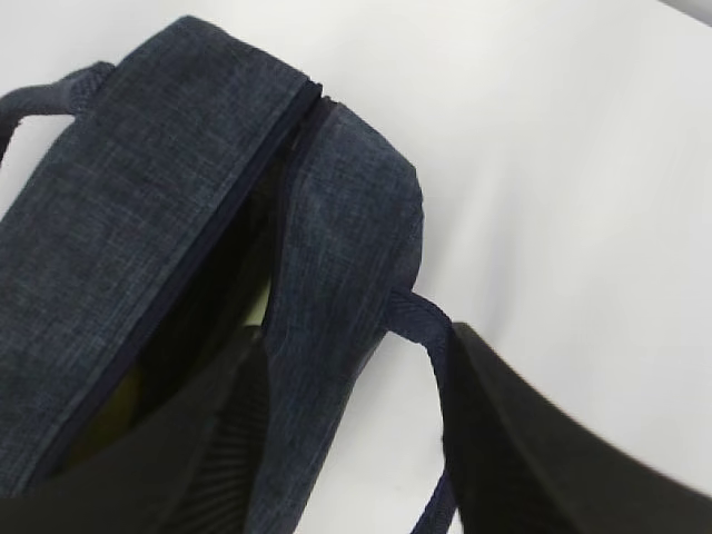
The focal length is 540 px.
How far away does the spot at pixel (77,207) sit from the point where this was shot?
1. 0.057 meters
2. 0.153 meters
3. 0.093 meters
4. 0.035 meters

2.

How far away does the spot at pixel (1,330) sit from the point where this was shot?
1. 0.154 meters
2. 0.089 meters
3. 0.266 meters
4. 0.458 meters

1.

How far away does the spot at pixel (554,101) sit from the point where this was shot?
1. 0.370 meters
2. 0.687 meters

1.

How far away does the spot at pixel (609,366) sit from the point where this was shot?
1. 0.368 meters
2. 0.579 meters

1.

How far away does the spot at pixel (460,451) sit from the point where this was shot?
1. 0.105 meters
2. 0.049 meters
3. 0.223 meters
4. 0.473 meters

1.

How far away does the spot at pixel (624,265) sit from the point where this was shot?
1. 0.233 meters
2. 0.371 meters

2.

